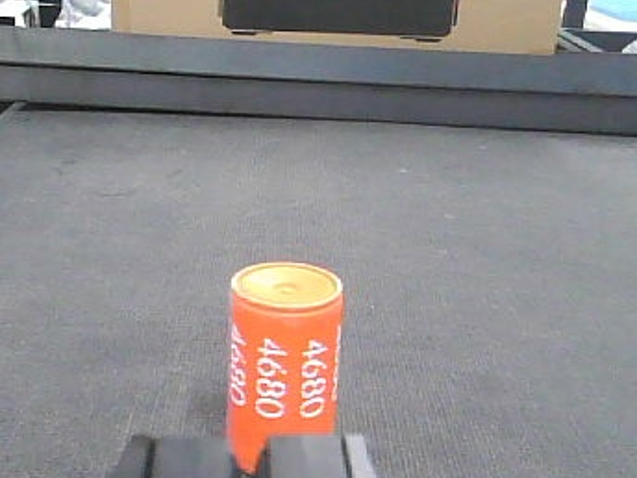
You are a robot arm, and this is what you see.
Estimate the camera's range to the point at (571, 393). (in cm)
46.5
How far off is the bench seen at (586, 297) from whoever took this picture (cm)?
57.6
Please tell me whether the point at (295, 226) or the orange cylinder seen at (287, 360) is farther from the camera.
point at (295, 226)
Given the point at (334, 39) and the point at (552, 304), return the one closer to the camera.
point at (552, 304)
